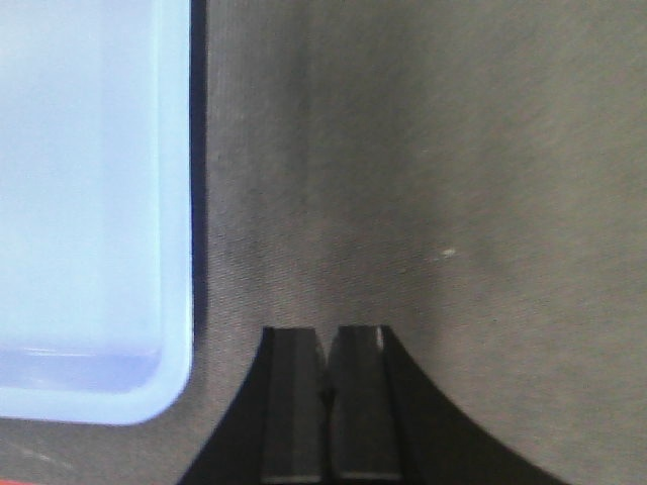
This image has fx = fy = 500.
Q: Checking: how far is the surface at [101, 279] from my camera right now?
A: 25.2 centimeters
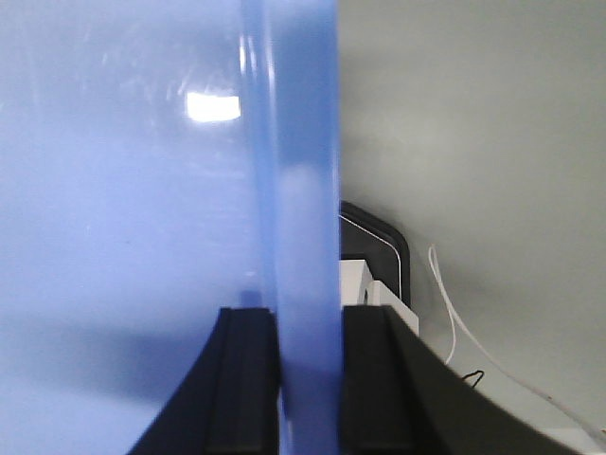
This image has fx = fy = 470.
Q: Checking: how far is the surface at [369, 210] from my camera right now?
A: 119.3 centimeters
